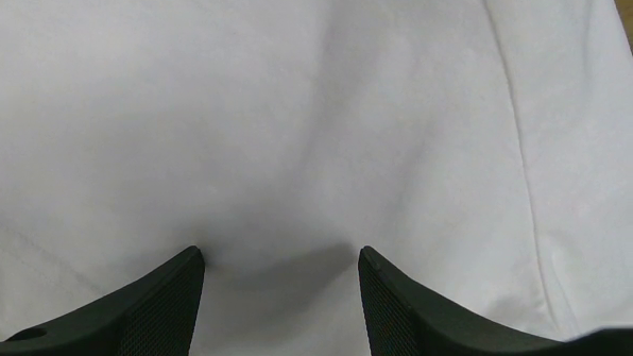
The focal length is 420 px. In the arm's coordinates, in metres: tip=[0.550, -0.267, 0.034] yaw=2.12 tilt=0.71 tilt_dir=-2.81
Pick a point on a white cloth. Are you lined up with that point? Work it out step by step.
White cloth: at (279, 106)
Spot straight below the gripper: (275, 249)
Gap right in the image ≈ 0.002 m
Gap up in the image ≈ 0.051 m
Image right, in the arm's axes = (cos(yaw), sin(yaw)) = (cos(2.12), sin(2.12)) = (-0.522, 0.853)
Image up, in the arm's axes = (-sin(yaw), cos(yaw)) = (-0.853, -0.522)
Move = gap right · image right + gap up · image up = 0.002 · (-0.522, 0.853) + 0.051 · (-0.853, -0.522) = (-0.045, -0.025) m
Goal = tip + move = (0.550, -0.267) + (-0.045, -0.025) = (0.505, -0.292) m
Distance to move = √((-0.045)² + (-0.025)²) = 0.051 m
Lined up (within 0.02 m)? 0.051 ≥ 0.02, so no
